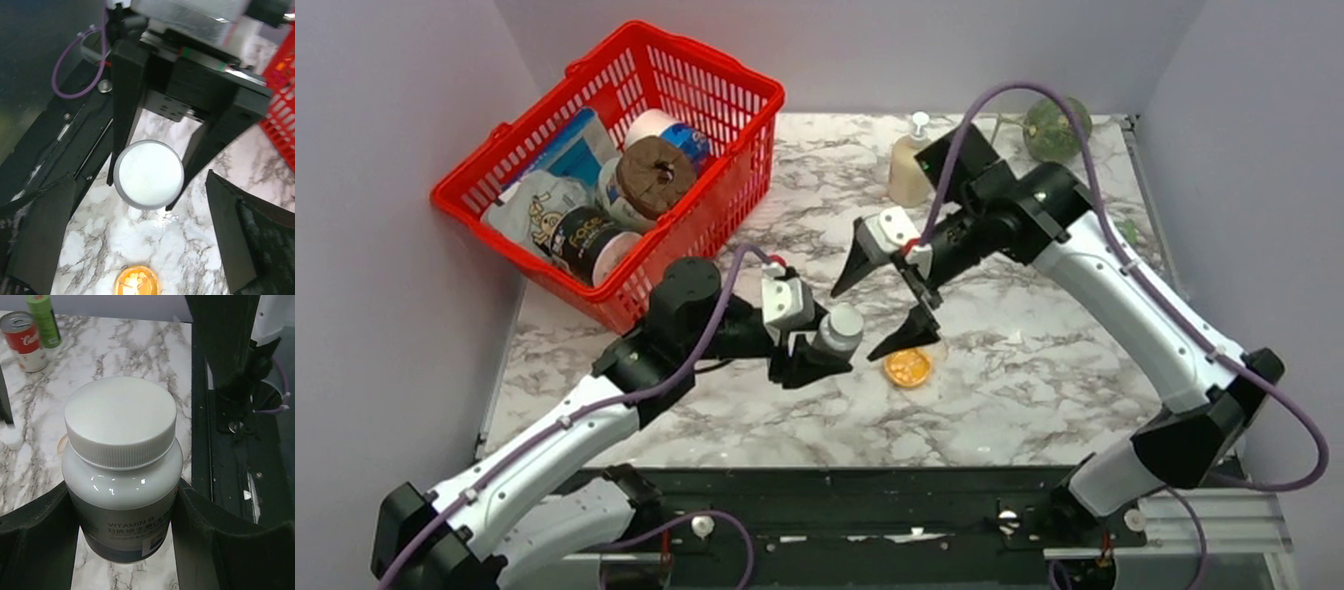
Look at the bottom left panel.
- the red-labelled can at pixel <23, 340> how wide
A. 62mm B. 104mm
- A
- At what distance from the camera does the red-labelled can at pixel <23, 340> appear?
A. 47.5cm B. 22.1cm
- A
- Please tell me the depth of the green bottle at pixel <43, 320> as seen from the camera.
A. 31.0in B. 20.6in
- B
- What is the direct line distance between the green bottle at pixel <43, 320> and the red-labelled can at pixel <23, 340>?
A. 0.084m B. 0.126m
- A
